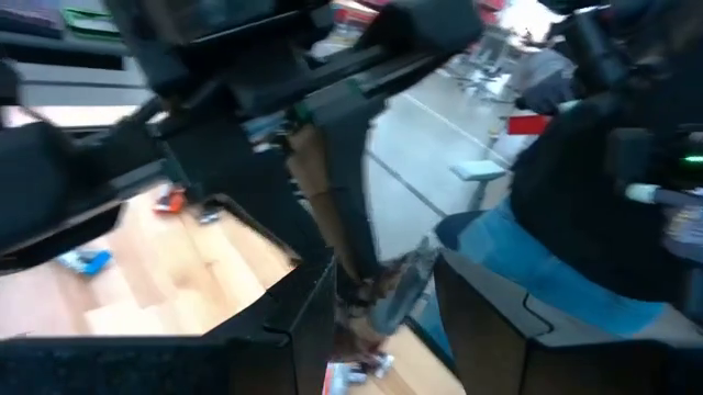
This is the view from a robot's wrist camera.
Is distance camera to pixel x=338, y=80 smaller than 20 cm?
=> yes
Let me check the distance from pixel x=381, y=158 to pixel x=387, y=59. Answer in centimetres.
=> 272.0 cm
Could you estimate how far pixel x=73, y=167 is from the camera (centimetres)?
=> 9.1 cm
